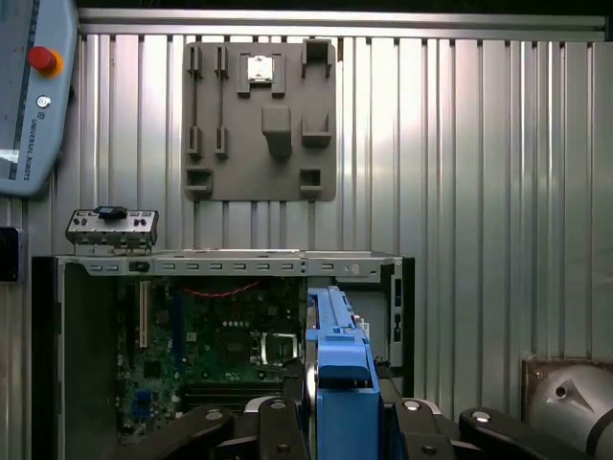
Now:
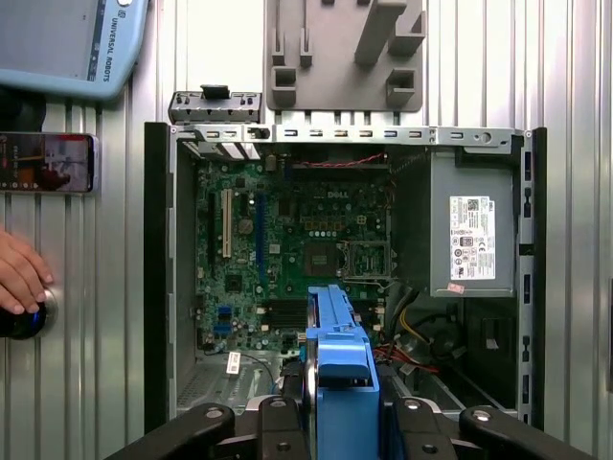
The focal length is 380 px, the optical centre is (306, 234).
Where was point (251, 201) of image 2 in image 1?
[167, 293]
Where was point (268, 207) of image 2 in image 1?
[184, 298]
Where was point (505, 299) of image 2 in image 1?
hidden
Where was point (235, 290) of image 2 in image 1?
[153, 376]
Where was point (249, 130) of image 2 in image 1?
[130, 264]
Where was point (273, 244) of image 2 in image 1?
[190, 333]
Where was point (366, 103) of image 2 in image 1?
[281, 193]
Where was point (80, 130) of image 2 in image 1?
[8, 222]
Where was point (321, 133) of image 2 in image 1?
[197, 266]
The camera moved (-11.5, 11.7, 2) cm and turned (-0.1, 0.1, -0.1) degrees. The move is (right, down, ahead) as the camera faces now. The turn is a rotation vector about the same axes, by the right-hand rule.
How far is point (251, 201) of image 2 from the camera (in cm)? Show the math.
Match in image 1: (167, 293)
Lens distortion: small
Without the rotation = (167, 293) rotated by (0.1, -0.1, 0.1) degrees = (166, 292)
Shift in y = 292 - 201 = 91 px
Pixels from centre = 292 - 234 = 58 px
Depth = (focal length * move down - pixels from centre * move ahead) / shift = (380 * 11.7 - 58 * 2) / 91 = (4446 - 116) / 91 = 4330 / 91 = 47.6 cm
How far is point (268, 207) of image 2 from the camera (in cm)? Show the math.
Match in image 1: (184, 298)
Lens distortion: small
Without the rotation = (184, 298) rotated by (0.1, -0.1, 0.1) degrees = (183, 297)
Shift in y = 297 - 207 = 90 px
Pixels from centre = 297 - 234 = 63 px
Depth = (focal length * move down - pixels from centre * move ahead) / shift = (380 * 11.7 - 63 * 2) / 90 = (4446 - 126) / 90 = 4320 / 90 = 48.0 cm
